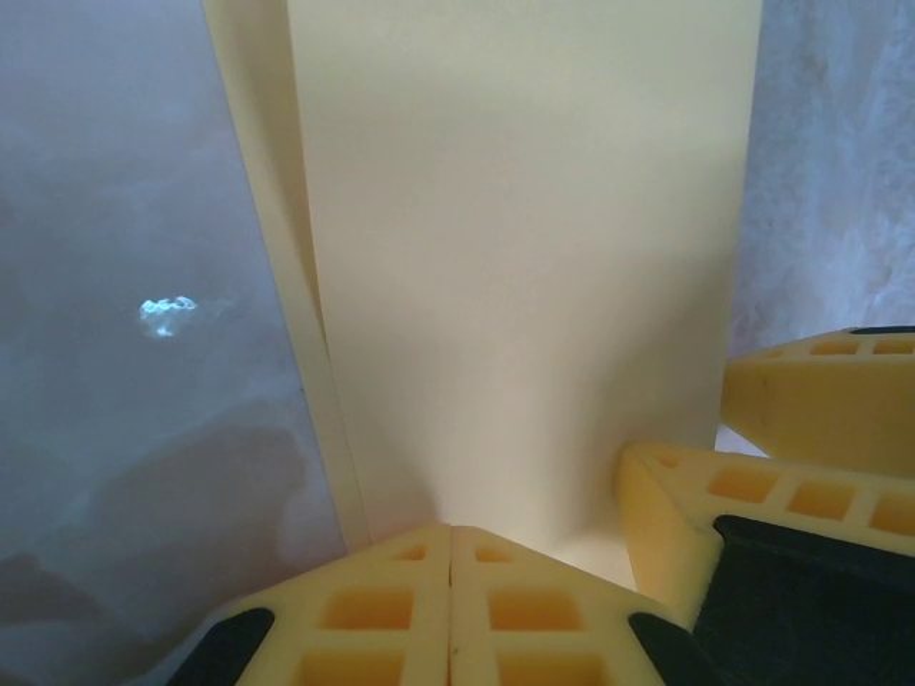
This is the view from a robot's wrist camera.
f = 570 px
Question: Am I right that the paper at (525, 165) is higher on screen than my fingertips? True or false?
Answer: True

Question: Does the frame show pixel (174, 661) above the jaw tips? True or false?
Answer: False

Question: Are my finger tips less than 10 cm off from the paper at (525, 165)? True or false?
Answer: True

